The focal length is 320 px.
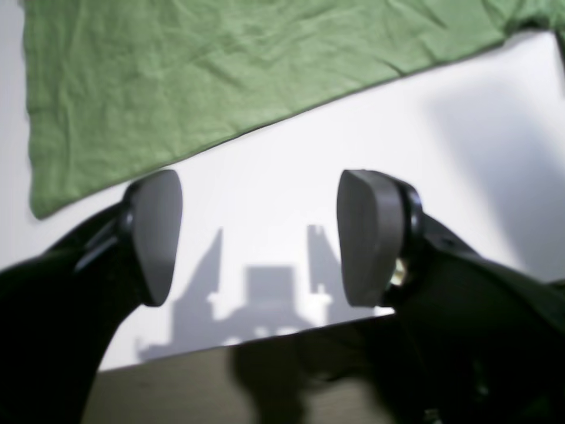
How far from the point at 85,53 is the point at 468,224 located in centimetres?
36.5

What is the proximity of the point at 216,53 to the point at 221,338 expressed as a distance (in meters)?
0.227

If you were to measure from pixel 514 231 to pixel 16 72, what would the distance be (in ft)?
1.556

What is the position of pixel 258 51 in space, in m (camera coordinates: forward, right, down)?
(0.259, -0.020, -0.130)

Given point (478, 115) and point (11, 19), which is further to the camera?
point (11, 19)

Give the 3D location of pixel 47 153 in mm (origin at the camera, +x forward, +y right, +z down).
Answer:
(294, -224, -55)

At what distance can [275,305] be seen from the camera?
0.211m

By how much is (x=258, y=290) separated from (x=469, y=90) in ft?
0.623

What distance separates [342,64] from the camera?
0.238m

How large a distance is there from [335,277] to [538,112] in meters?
0.157

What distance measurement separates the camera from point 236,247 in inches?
8.97

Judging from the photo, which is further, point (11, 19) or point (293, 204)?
point (11, 19)

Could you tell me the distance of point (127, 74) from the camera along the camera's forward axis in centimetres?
28.8

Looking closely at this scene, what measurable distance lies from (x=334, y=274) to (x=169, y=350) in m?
0.129

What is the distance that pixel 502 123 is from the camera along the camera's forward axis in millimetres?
202

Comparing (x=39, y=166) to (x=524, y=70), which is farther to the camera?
(x=39, y=166)

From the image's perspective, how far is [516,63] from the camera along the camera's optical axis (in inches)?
8.17

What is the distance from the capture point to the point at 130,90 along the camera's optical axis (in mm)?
284

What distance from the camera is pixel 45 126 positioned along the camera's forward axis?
302 millimetres

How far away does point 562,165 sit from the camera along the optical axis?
0.618ft

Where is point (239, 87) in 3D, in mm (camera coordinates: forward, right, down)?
(256, -35, -100)
